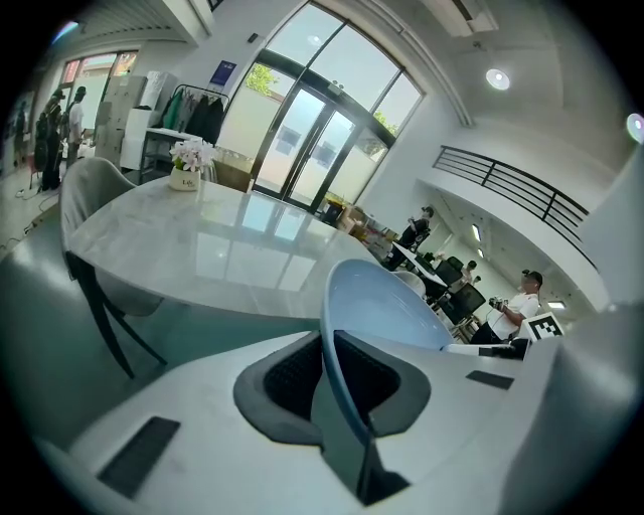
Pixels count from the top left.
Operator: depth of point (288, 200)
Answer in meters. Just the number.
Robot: 3.26
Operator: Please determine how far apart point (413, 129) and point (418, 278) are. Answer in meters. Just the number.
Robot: 4.01
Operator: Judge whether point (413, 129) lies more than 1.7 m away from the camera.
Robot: Yep.
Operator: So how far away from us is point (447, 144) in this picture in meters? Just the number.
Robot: 2.96
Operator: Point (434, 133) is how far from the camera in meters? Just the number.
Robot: 2.80
